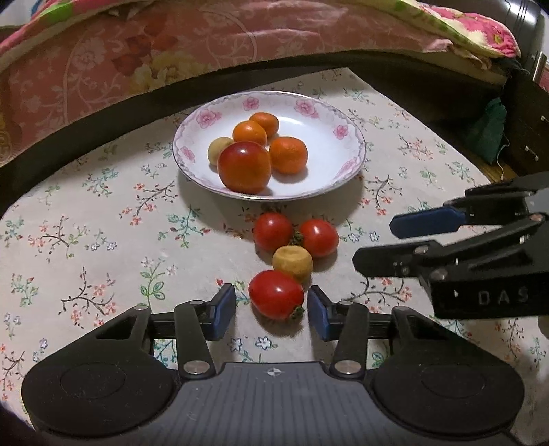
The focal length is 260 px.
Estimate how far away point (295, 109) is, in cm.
28.2
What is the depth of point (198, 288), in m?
0.17
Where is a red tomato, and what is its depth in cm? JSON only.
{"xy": [276, 294], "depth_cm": 14.2}
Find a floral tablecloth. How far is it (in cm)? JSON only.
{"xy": [102, 240], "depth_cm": 18.4}
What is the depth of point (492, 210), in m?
0.12
